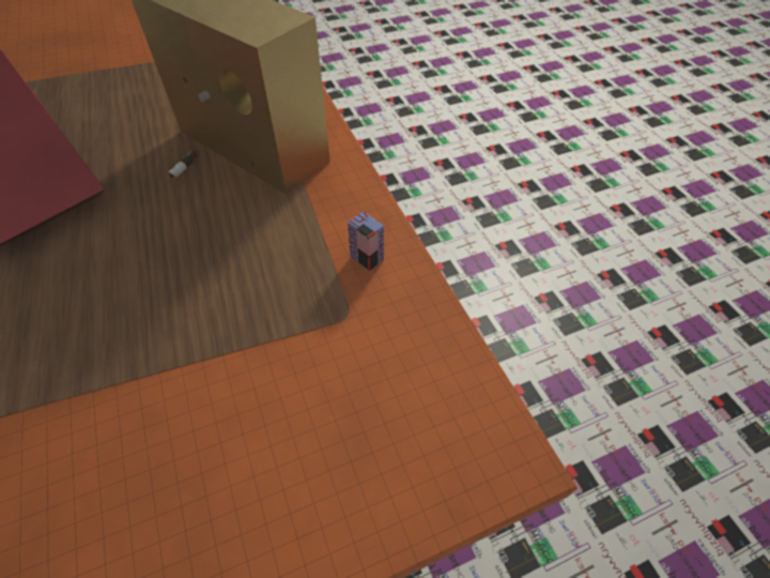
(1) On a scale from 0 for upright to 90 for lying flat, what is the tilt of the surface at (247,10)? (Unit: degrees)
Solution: 90 deg
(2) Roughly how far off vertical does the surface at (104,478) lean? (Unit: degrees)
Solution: 90 deg
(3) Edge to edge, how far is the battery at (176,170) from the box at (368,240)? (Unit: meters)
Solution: 0.24 meters
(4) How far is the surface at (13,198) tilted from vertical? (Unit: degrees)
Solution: 38 deg
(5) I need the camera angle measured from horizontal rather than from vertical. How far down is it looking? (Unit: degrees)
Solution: 53 deg
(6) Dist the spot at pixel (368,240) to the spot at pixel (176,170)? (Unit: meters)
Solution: 0.27 meters
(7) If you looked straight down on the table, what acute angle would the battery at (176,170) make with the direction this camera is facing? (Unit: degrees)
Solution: 23 deg
